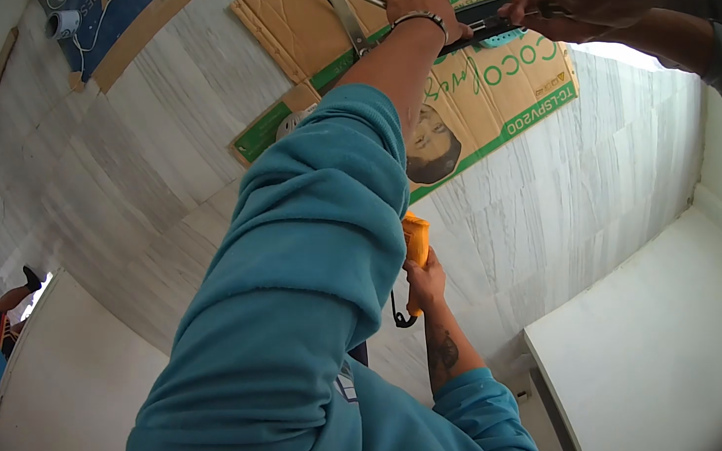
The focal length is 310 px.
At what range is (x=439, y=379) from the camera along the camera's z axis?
15.71 inches

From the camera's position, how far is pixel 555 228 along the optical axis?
1.244 metres

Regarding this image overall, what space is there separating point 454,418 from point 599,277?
1978 millimetres

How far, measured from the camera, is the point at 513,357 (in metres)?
1.976

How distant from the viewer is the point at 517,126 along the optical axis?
3.009ft

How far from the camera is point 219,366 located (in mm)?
111

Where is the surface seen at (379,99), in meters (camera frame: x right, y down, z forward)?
(0.011, -0.080, 0.182)

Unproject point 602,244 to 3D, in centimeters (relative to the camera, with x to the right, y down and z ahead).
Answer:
(141.7, 13.0, 137.0)

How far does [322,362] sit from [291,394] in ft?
0.078

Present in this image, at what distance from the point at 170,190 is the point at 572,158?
158.0cm

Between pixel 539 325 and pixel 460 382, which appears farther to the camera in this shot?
pixel 539 325

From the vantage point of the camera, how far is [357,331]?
0.565ft

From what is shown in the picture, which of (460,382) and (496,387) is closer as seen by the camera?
(496,387)

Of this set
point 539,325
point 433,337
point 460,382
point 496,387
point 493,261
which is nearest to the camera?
point 496,387

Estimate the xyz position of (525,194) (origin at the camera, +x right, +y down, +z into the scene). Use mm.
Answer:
(674, -123, 1111)

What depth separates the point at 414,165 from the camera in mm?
978

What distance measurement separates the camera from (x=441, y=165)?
38.86 inches

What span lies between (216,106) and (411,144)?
62.3 centimetres

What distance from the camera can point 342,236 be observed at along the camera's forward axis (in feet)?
0.493

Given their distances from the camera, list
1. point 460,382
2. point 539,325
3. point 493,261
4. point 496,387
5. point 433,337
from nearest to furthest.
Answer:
point 496,387, point 460,382, point 433,337, point 493,261, point 539,325

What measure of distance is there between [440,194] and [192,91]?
36.07 inches

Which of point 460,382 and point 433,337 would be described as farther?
point 433,337

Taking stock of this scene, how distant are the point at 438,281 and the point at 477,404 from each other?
0.255 metres
